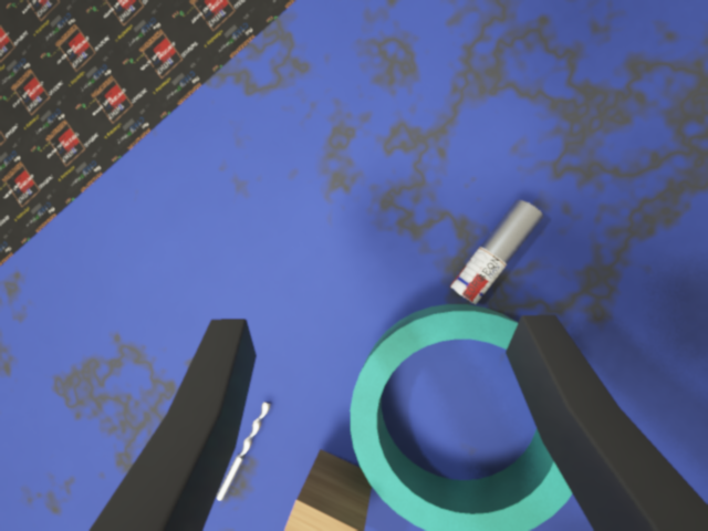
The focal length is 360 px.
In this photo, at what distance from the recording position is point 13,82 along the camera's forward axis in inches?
51.32

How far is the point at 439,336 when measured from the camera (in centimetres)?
15.7

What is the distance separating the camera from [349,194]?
0.185 m

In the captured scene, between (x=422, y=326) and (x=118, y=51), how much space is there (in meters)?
1.558

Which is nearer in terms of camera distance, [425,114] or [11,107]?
[425,114]

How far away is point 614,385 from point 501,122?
0.440ft

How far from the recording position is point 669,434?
0.165 metres

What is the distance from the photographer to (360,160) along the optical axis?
184 millimetres

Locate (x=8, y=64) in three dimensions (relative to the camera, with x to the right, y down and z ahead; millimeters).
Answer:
(-1243, -722, 1305)

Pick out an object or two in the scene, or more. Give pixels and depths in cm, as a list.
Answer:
- block (331, 497): 16.0 cm
- battery (497, 250): 16.1 cm

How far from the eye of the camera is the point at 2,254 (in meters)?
1.328

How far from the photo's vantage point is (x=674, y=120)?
162mm

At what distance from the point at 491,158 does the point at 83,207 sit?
0.225m

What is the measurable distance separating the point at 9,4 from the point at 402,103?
6.187 ft

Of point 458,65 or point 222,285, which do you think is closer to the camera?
point 458,65

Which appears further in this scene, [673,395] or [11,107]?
[11,107]

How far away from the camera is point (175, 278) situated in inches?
7.93

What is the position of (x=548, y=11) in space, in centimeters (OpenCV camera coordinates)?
(9.0, -11.8, 16.9)
